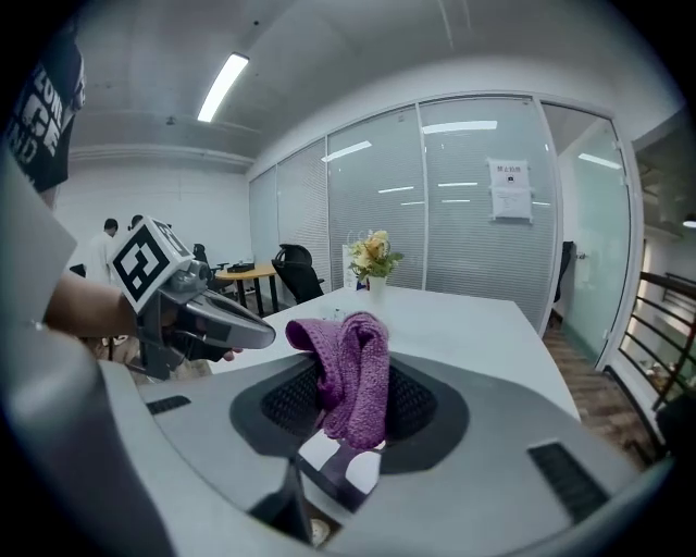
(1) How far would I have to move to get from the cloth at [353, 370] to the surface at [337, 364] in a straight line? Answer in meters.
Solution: about 0.009 m
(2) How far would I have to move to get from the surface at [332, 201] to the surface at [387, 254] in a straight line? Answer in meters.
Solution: about 1.470 m
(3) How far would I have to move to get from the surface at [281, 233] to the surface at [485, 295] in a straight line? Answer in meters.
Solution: about 2.525 m
